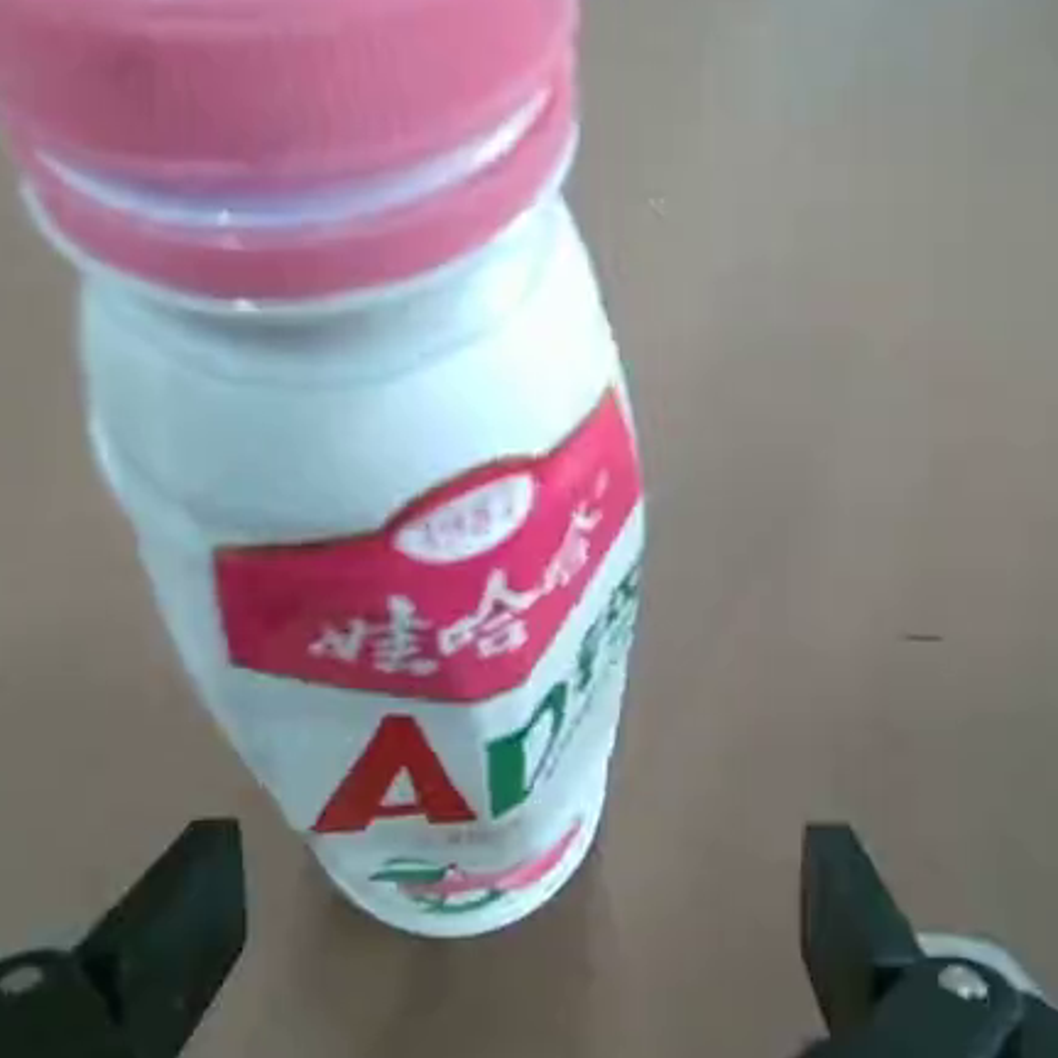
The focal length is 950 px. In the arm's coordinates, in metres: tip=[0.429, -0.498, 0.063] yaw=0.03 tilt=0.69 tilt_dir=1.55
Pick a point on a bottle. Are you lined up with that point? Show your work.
Bottle: at (407, 566)
Where the gripper would land, going straight down: (529, 838)
Error right in the picture ≈ -0.009 m
Error up in the picture ≈ 0.001 m
Picture right, in the arm's axes = (cos(yaw), sin(yaw)) = (cos(0.03), sin(0.03)) = (1.000, 0.030)
Picture up, in the arm's axes = (-sin(yaw), cos(yaw)) = (-0.030, 1.000)
Move = error right × picture right + error up × picture up = -0.009 × (1.000, 0.030) + 0.001 × (-0.030, 1.000) = (-0.009, 0.001) m
Goal = tip + move = (0.429, -0.498) + (-0.009, 0.001) = (0.420, -0.497) m
Length of the move = √((-0.009)² + 0.001²) = 0.009 m
Lined up (within 0.02 m)? 0.009 < 0.02, so yes
